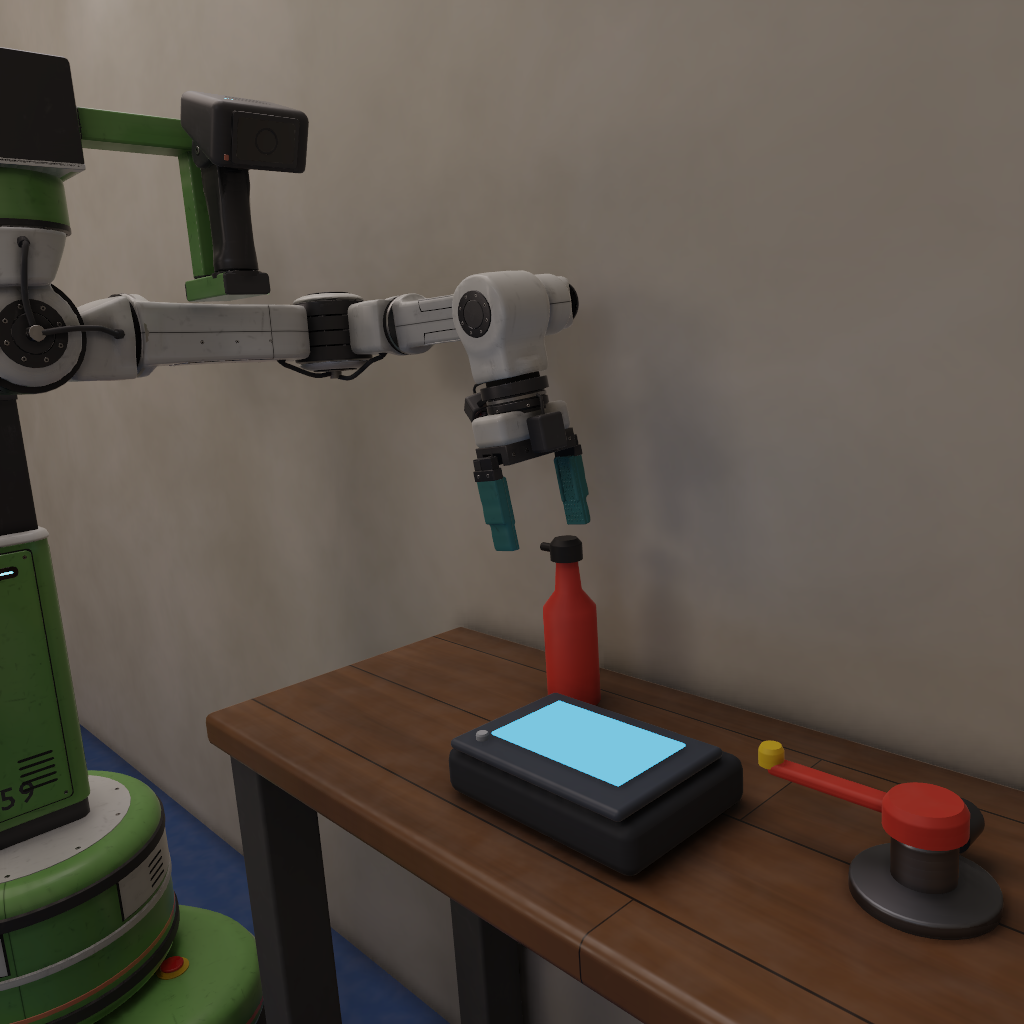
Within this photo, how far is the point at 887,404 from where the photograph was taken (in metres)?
0.786

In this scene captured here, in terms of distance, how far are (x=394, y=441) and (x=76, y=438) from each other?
149.9 cm

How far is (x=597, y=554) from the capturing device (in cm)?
107.7

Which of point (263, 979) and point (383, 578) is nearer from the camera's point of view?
point (263, 979)

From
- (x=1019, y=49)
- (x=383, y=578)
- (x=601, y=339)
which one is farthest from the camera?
(x=383, y=578)

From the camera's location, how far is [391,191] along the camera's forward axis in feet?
4.074

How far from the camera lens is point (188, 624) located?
208.1cm

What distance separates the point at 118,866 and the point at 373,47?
1190 mm

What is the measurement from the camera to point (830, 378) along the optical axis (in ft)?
2.692

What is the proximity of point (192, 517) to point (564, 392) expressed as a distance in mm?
1183

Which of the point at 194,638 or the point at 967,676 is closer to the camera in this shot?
the point at 967,676

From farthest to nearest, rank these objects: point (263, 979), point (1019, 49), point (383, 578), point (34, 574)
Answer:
point (383, 578) → point (34, 574) → point (263, 979) → point (1019, 49)

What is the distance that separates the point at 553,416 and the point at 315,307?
38.5cm

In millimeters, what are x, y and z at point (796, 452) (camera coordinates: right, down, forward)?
(277, -58, 859)

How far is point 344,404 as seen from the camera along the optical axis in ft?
4.680

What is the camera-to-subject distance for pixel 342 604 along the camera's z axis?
60.81 inches

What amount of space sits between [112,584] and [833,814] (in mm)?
2183

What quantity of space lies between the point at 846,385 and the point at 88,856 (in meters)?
1.141

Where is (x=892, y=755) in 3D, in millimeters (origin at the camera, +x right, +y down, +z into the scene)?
(358, 229, 829)

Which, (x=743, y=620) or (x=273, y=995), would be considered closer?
(x=743, y=620)

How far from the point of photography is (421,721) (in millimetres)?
974

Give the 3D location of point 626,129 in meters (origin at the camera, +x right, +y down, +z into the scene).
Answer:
(0.122, -0.406, 0.936)

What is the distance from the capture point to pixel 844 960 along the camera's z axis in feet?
1.865
